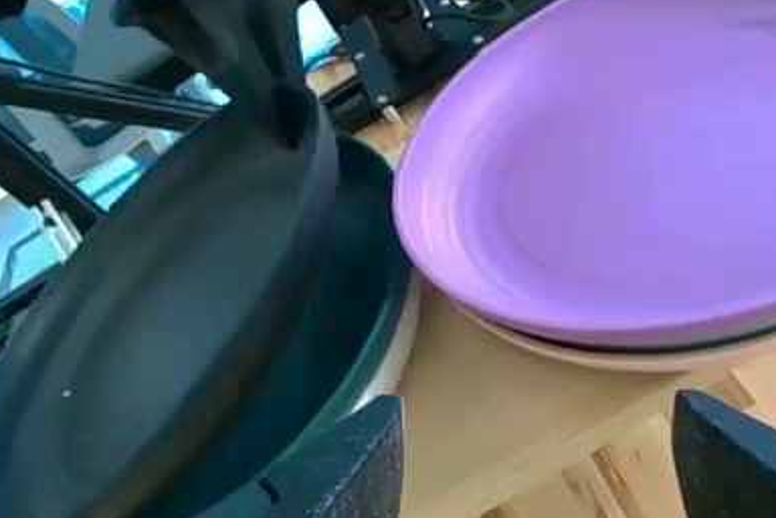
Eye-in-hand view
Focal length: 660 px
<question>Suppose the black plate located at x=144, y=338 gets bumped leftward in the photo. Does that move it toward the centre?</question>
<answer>No</answer>
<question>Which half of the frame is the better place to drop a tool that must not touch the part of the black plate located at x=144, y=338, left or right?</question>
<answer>Right</answer>
